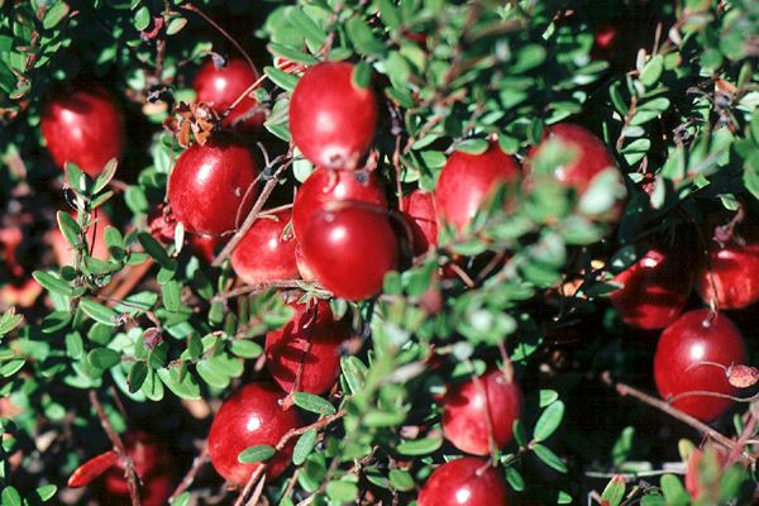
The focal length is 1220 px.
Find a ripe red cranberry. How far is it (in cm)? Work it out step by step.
Location: (695, 361)
Opposite edges: (691, 415), (706, 309)
Apparent size = √((706 − 691)² + (415 − 309)²) = 107 px
Actual size ≈ 1.9 cm
Depth = focal length × actual size ÷ apparent size = 1220 × 1.9 ÷ 107 = 21.7 cm
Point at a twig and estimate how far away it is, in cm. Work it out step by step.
Location: (673, 413)
Opposite edges: (601, 375), (755, 459)
Apparent size = √((755 − 601)² + (459 − 375)²) = 175 px
Actual size ≈ 3.1 cm
Depth = focal length × actual size ÷ apparent size = 1220 × 3.1 ÷ 175 = 21.6 cm
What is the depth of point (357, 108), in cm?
18.8
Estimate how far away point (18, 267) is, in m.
0.263
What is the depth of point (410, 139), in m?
0.194
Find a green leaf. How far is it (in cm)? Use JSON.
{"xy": [420, 447], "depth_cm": 19.2}
